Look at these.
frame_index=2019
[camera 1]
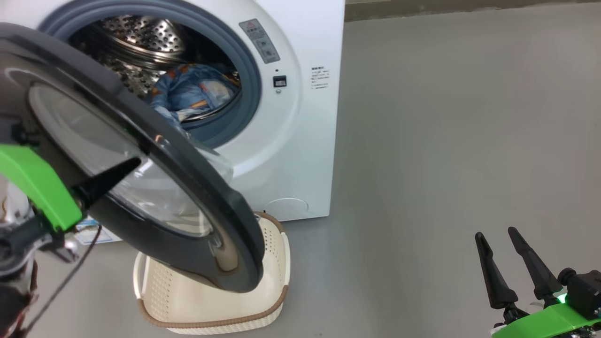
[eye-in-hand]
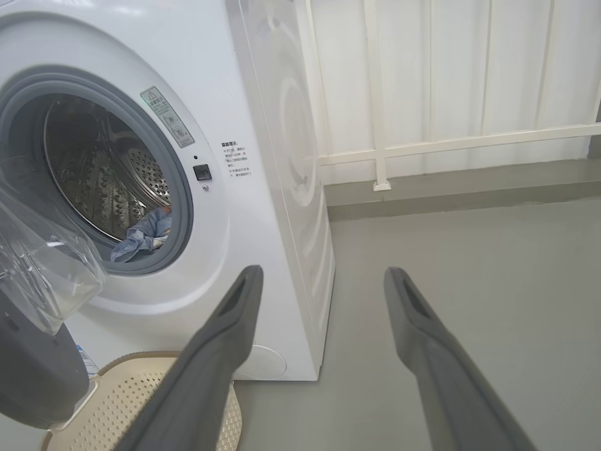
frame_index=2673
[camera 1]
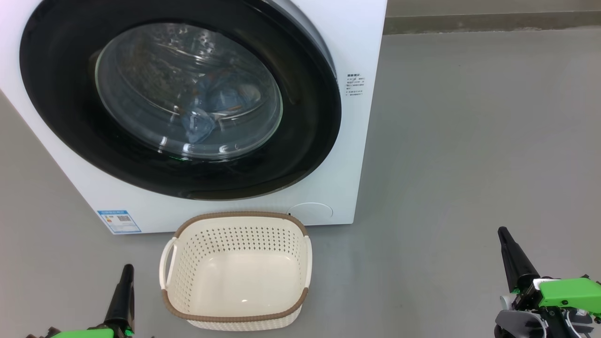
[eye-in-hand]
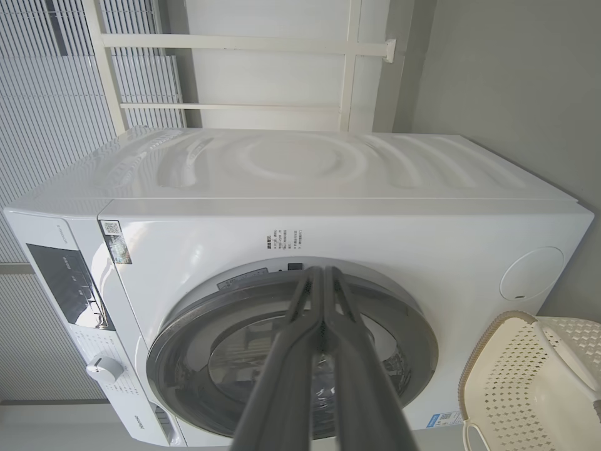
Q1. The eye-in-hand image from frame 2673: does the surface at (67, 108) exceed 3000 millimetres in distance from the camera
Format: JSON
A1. {"value": false}

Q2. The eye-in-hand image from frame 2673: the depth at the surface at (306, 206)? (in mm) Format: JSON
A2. {"value_mm": 429}

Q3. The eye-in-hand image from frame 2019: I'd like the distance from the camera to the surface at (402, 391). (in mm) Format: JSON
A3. {"value_mm": 572}

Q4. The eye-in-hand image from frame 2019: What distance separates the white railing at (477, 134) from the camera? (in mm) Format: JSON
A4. {"value_mm": 1263}

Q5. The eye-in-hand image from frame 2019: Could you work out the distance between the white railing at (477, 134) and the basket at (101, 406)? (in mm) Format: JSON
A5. {"value_mm": 1501}

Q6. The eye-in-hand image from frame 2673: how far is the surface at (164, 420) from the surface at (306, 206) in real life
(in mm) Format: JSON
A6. {"value_mm": 591}

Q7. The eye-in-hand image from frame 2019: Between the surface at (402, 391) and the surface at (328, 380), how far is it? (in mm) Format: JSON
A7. {"value_mm": 151}

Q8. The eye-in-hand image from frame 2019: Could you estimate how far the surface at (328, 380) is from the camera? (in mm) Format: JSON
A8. {"value_mm": 632}

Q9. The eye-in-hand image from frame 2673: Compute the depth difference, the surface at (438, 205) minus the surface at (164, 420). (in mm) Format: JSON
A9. {"value_mm": -204}

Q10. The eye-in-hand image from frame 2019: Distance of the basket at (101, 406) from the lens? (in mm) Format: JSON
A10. {"value_mm": 572}

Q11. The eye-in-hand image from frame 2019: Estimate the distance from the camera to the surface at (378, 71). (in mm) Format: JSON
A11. {"value_mm": 1199}

